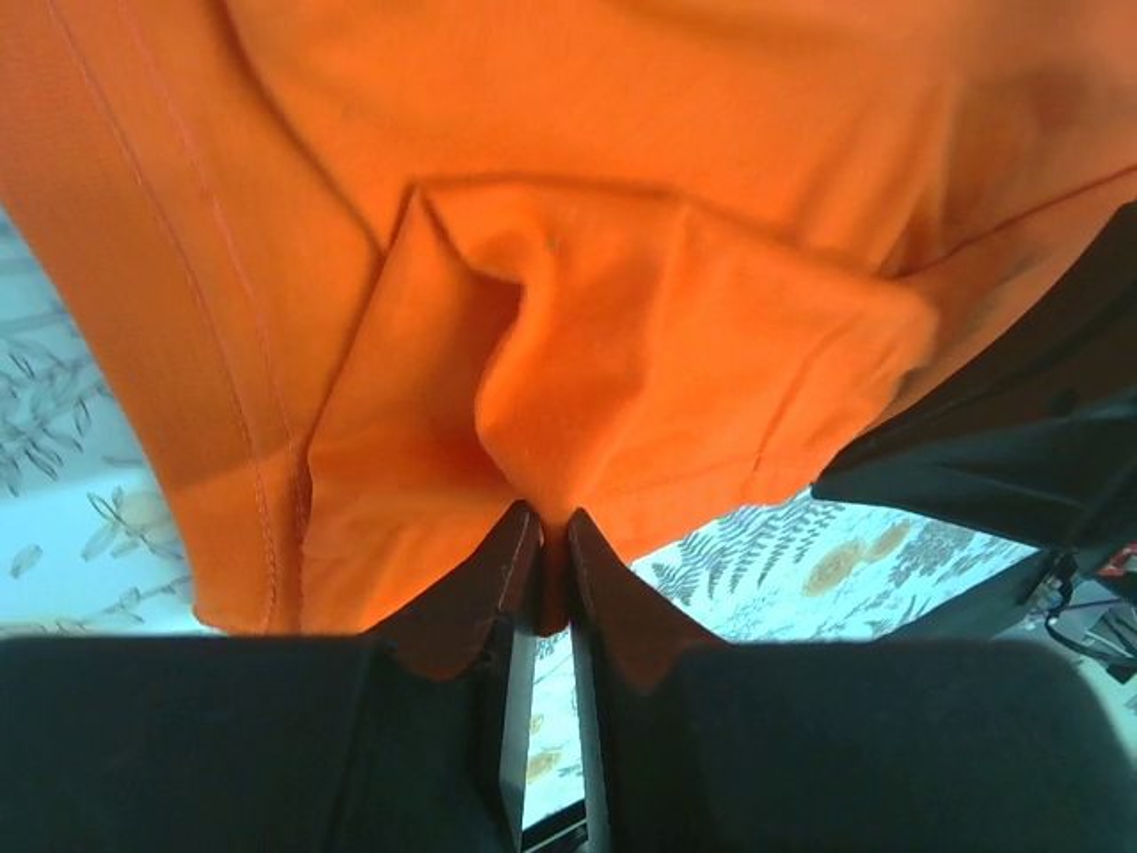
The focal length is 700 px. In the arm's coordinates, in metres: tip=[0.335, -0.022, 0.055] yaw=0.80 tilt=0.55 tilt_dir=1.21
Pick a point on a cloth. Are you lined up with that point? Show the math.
Cloth: pixel (400, 267)
Spot straight below the gripper: (493, 445)
Error right in the picture ≈ -0.016 m
Error up in the picture ≈ 0.048 m
Picture right, in the arm's axes = (cos(yaw), sin(yaw)) = (cos(0.80), sin(0.80)) = (0.697, 0.717)
Picture up, in the arm's axes = (-sin(yaw), cos(yaw)) = (-0.717, 0.697)
Move = error right * picture right + error up * picture up = -0.016 * (0.697, 0.717) + 0.048 * (-0.717, 0.697) = (-0.046, 0.022) m
New position = tip + move = (0.335, -0.022) + (-0.046, 0.022) = (0.289, 0.000) m
Length of the move = sqrt((-0.046)^2 + 0.022^2) = 0.051 m
Lined up (within 0.02 m)? 0.051 >= 0.02, so no
